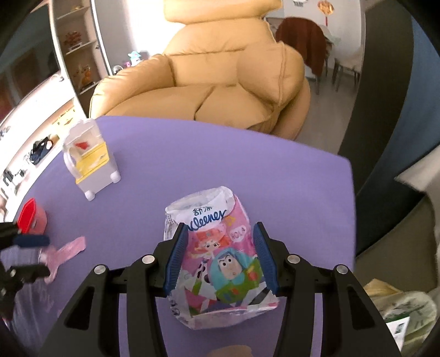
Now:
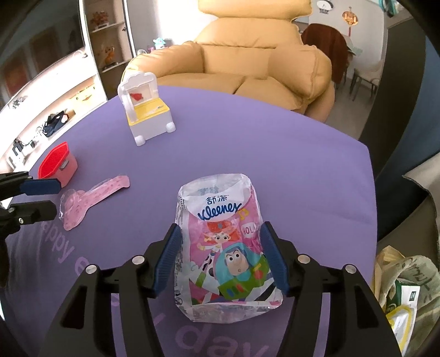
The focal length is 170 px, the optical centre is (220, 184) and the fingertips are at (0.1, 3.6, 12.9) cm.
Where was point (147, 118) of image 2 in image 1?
[91, 173]
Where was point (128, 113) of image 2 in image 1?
[71, 171]
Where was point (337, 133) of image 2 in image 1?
[310, 150]
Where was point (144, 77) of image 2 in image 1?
[83, 126]
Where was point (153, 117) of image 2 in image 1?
[96, 171]
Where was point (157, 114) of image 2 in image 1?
[99, 167]
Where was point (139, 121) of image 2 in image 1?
[83, 178]
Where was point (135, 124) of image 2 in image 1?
[81, 181]
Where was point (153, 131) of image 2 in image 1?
[99, 184]
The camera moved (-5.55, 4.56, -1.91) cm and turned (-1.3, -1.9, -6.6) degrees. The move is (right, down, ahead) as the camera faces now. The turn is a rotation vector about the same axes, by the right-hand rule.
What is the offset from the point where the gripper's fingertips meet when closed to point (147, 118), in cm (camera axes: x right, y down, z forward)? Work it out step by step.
In image 1: (91, 173)
Lens distortion: too large to triangulate
Estimated depth ~ 17.8 cm
Right of the camera ~ -8.6 cm
Down from the camera ~ -7.9 cm
Offset = (right, down, depth) - fingertips = (-8.6, -7.9, 17.8) - (0.1, 3.6, 12.9) = (-8.7, -11.5, 4.9) cm
Between the fingers? no
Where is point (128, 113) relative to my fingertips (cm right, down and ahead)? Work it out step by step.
In image 1: (71, 171)
Lens distortion: too large to triangulate
Estimated depth ~ 16.3 cm
Right of the camera ~ -10.6 cm
Down from the camera ~ -8.2 cm
Offset = (right, down, depth) - fingertips = (-10.6, -8.2, 16.3) - (0.1, 3.6, 12.9) = (-10.7, -11.8, 3.4) cm
Between the fingers? no
